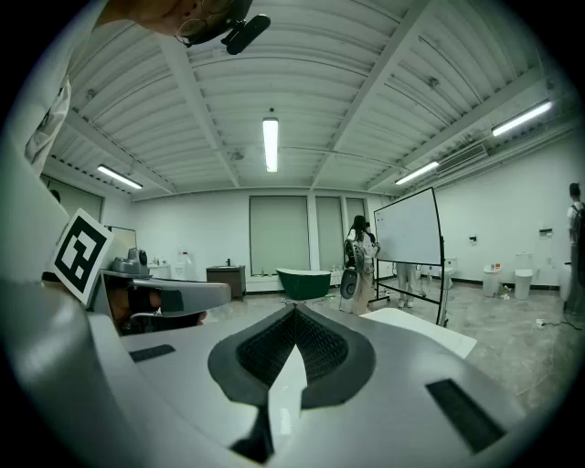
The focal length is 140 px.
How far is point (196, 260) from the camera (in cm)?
396.8
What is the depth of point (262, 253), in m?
4.35
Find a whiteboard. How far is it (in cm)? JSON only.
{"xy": [408, 235], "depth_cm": 202.8}
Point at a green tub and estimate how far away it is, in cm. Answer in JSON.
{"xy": [303, 281], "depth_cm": 345.9}
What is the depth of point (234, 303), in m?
3.53
